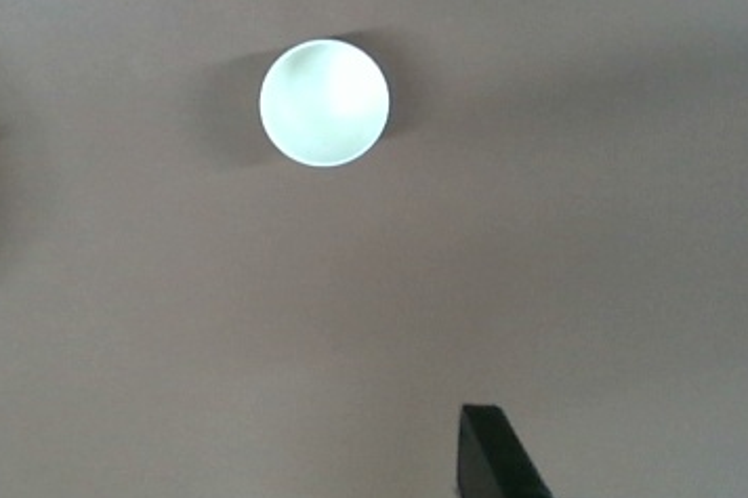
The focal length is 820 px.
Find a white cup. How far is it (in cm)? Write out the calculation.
Pixel: (326, 91)
Endpoints: (259, 104), (387, 104)
Apparent span = 387 - 259 = 128 px
Actual span ≈ 8.0 cm
Distance from the camera = focal length * actual span / apparent span = 820 * 8.0 / 128 = 51.2 cm
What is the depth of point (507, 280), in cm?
60.0
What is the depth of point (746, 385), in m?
0.615
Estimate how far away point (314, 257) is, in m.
0.599
